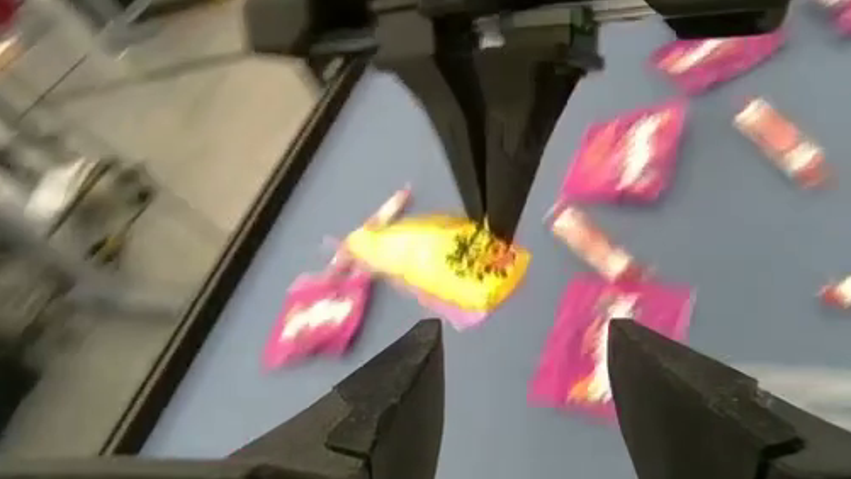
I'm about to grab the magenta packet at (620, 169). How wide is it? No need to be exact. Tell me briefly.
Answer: 69 mm
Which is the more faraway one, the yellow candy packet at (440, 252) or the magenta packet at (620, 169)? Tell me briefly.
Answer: The farther one is the magenta packet.
